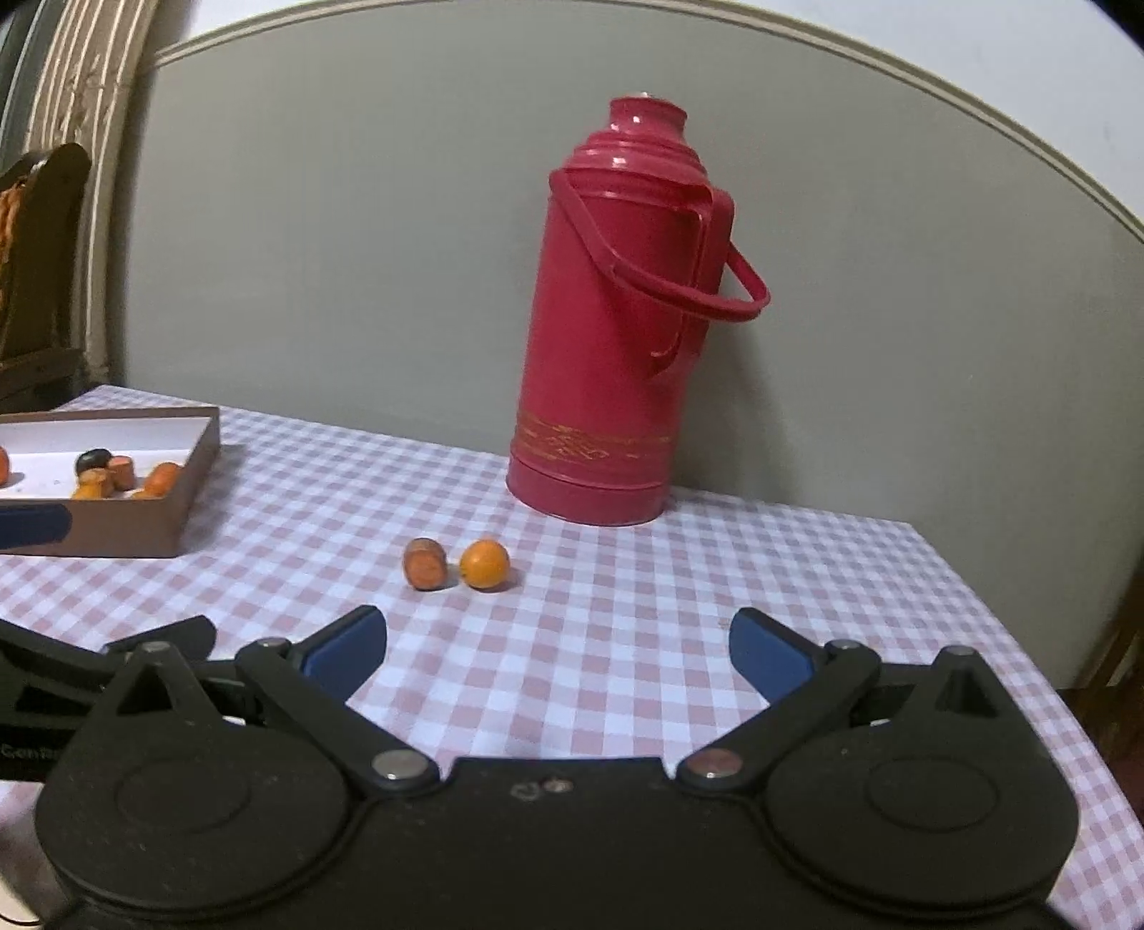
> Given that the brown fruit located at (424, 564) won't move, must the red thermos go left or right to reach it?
left
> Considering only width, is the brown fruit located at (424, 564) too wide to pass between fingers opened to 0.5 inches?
yes
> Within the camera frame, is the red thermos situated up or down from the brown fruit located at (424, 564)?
up
